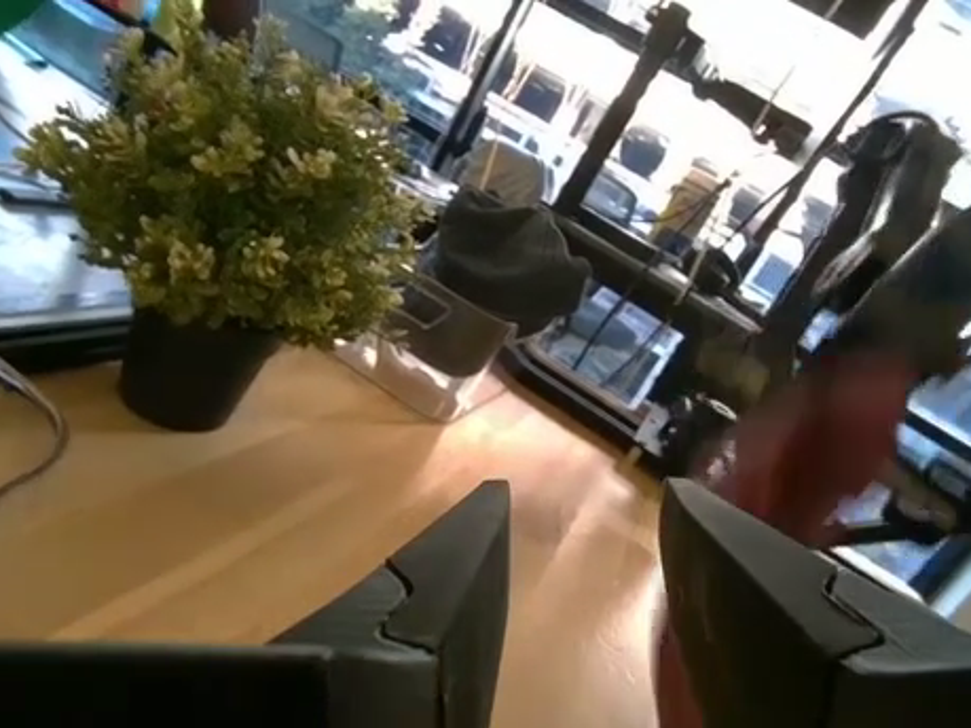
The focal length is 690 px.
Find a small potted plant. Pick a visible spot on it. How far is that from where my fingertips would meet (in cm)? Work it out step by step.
Where the fingertips would meet: at (569, 507), depth ≈ 11.0 cm
Small potted plant: at (229, 178), depth ≈ 29.7 cm
Ahead = object depth - fingertip depth = 29.7 - 11.0 = 18.7 cm
Right of the fingertips ≈ -13.0 cm
Down from the fingertips ≈ -11.0 cm
Distance = √(ahead² + right² + down²) = √(18.7² + (-13.0)² + (-11.0)²) = 25.3 cm
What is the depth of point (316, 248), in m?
0.33
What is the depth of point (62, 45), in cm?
323.4
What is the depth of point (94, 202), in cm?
30.1
